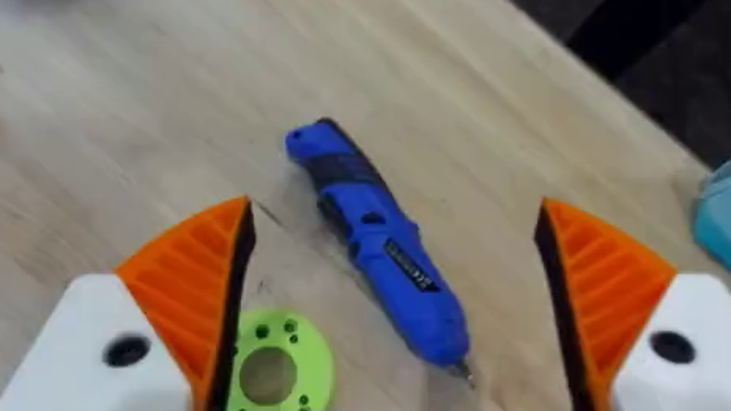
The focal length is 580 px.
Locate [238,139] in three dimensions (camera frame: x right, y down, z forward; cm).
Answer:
(-9.8, -5.1, 45.0)

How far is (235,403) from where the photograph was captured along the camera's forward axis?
0.38 meters

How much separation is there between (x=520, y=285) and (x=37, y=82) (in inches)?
15.70

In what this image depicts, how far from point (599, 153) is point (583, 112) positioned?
41 mm

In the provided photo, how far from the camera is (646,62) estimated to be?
5.149 ft

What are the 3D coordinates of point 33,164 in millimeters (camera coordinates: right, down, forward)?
(-233, -29, 413)

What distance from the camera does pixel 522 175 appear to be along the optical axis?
490 millimetres

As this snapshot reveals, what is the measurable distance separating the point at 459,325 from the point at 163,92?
28.3 cm

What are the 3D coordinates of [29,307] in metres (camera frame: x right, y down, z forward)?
(-0.219, 0.067, 0.385)

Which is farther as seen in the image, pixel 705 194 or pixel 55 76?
pixel 705 194

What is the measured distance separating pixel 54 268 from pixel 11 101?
0.13 meters

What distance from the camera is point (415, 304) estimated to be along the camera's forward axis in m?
0.40

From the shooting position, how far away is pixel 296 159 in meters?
0.44

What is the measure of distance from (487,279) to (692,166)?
24.1 centimetres

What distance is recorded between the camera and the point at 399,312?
0.40 metres

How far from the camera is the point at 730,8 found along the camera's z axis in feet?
5.58

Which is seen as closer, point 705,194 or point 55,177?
point 55,177

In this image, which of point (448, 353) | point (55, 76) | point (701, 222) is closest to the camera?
point (448, 353)

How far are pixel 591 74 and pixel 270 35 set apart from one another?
0.980ft

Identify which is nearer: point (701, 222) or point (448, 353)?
point (448, 353)

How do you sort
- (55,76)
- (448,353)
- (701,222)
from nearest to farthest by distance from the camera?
(448,353) → (55,76) → (701,222)

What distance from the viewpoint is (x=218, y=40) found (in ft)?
1.54

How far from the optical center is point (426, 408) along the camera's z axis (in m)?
0.42
